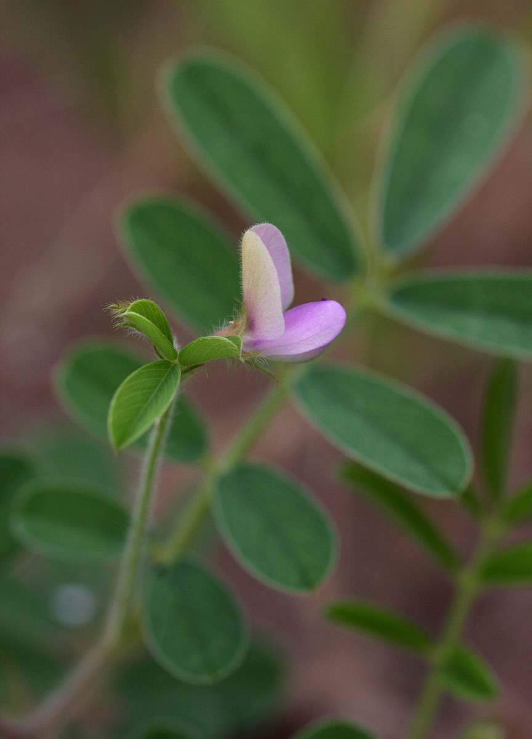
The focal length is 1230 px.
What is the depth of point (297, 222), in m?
0.11
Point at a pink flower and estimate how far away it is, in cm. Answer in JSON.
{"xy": [276, 300], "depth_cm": 8.1}
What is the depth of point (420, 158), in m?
0.12
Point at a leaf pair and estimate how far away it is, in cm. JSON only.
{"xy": [420, 642], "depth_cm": 10.8}
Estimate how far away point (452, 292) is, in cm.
10.9
